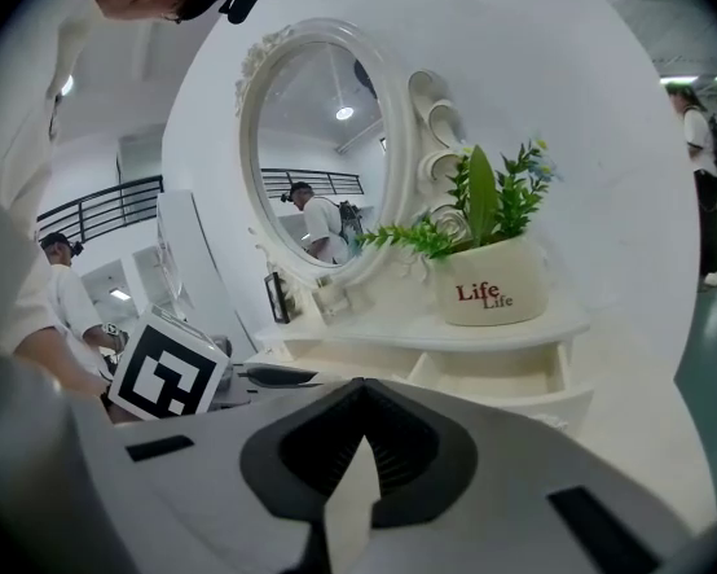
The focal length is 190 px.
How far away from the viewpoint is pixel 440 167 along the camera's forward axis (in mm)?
230

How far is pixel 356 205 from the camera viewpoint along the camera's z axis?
1.276ft

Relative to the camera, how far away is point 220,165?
2.337ft

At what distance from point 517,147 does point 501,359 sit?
28.3 cm

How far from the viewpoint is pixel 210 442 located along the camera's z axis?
0.156 feet

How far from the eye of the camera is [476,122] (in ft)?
0.666

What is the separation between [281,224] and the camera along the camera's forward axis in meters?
0.565

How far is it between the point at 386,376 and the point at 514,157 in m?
0.389

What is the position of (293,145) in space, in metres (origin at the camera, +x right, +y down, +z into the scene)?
(-0.175, -0.370, 0.435)

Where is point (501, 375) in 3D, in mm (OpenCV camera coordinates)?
(165, 103, 183)

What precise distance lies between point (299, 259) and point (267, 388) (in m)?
0.414

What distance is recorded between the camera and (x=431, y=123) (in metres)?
0.210

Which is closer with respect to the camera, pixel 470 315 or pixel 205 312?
pixel 470 315

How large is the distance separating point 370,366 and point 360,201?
1.070ft

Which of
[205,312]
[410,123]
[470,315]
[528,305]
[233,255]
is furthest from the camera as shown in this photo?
[205,312]

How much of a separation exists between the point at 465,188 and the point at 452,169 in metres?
0.082

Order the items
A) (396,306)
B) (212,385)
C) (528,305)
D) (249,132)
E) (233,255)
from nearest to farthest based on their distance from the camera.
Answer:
1. (212,385)
2. (528,305)
3. (396,306)
4. (249,132)
5. (233,255)

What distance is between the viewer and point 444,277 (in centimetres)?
19.1

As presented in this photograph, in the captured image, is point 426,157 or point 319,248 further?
point 319,248

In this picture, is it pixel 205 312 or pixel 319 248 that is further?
pixel 205 312

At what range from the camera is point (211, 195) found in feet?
2.910

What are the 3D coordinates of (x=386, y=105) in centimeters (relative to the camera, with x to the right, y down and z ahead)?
(3.9, -26.9, 22.5)

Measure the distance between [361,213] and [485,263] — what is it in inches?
11.33
